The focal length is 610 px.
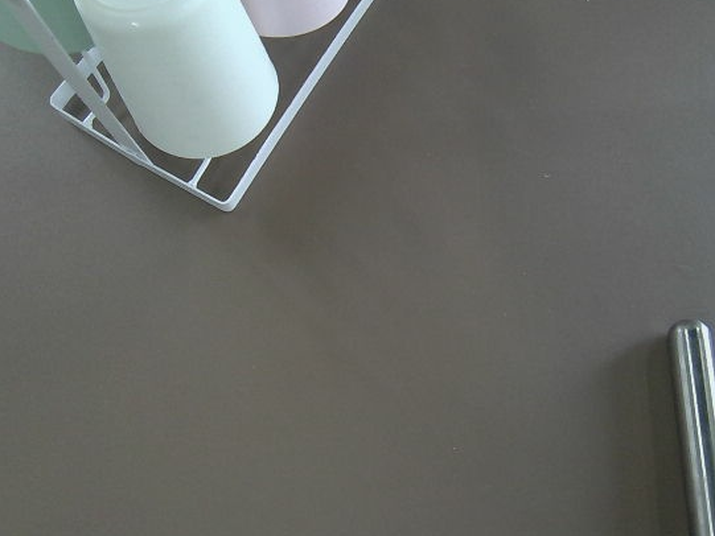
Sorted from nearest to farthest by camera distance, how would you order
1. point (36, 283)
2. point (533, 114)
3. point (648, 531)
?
point (648, 531), point (36, 283), point (533, 114)

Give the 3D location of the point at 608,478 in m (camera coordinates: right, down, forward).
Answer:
(0.148, 0.125, 0.354)

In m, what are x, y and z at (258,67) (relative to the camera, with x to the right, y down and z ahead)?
(-0.046, -0.094, 0.293)

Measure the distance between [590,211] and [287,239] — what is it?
0.642 ft

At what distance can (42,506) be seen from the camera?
35.1 cm

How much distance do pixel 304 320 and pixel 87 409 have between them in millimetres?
137

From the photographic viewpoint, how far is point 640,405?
0.364 m

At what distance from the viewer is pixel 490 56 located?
42.2 centimetres

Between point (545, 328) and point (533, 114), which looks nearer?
point (545, 328)

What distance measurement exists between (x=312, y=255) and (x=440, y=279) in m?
0.082

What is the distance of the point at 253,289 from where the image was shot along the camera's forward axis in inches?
15.06

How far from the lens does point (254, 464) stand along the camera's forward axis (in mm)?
357

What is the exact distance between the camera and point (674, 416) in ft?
1.189

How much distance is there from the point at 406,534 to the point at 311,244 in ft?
0.597

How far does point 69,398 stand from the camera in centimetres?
36.7

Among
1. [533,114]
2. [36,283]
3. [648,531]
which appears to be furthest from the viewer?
[533,114]

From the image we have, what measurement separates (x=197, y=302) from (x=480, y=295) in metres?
0.175

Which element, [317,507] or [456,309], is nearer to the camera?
[317,507]

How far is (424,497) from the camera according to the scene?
1.155 ft

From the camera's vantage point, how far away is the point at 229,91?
28.2cm

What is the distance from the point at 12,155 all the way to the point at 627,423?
420 mm

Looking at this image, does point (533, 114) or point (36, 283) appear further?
point (533, 114)

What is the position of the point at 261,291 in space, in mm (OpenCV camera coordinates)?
(-59, 14, 382)
